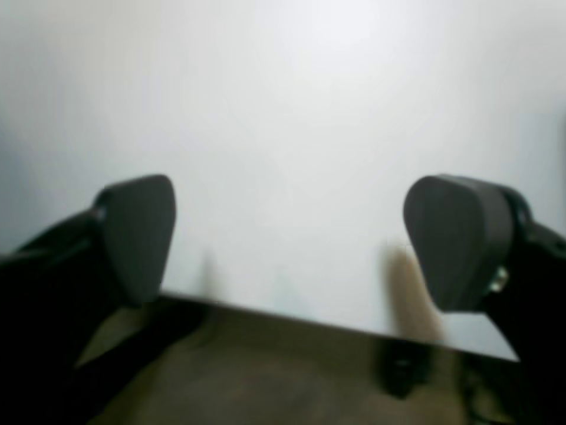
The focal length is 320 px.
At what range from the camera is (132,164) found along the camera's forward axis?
7.74 inches

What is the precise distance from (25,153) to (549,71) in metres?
0.301

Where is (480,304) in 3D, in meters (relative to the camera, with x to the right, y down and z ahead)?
(0.045, 0.021, 0.070)

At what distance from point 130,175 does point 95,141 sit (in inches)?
1.21

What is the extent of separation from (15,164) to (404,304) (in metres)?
0.255

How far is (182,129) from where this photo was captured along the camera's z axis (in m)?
0.188

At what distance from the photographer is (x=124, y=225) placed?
7.5cm

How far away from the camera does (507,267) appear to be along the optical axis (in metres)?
0.064

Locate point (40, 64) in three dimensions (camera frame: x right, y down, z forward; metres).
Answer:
(-0.150, -0.092, 0.205)

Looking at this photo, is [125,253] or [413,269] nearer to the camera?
[125,253]

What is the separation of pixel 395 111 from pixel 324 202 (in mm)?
60

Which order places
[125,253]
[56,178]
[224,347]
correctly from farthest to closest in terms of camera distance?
[224,347]
[56,178]
[125,253]

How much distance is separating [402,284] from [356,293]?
0.083 feet

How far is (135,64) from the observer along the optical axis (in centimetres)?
19.2

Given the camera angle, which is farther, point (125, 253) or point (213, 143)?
point (213, 143)

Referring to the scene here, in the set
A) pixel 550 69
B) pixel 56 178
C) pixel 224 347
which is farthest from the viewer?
pixel 224 347

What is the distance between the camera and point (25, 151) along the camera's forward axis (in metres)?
0.212

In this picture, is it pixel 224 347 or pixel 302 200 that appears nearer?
pixel 302 200

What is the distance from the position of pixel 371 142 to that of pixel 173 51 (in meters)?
0.123

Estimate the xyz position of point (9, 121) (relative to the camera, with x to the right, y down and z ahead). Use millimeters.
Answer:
(-175, -58, 213)

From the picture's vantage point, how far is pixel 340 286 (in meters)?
0.176

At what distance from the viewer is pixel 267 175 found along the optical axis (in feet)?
0.590

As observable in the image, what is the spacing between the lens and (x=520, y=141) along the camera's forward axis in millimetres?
152
